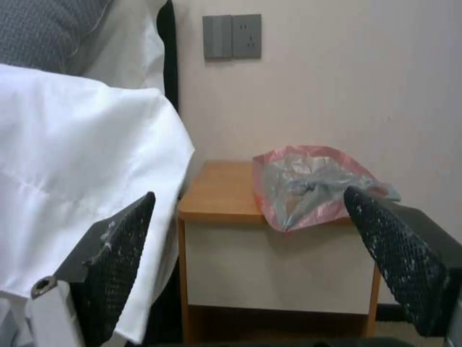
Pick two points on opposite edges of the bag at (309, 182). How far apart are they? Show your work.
Physical span ≈ 24.0 cm
Edge pixels: (257, 198), (364, 167)
Apparent span = √((364 − 257)² + (198 − 167)²) = 111 px
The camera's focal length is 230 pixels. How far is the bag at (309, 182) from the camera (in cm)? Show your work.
Depth = focal length × physical span / apparent span = 230 × 24.0 / 111 = 49.7 cm
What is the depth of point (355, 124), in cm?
70.8
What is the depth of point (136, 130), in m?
0.176
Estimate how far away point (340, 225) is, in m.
0.445
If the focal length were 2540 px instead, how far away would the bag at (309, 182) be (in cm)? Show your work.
Depth = focal length × physical span / apparent span = 2540 × 24.0 / 111 = 549.2 cm
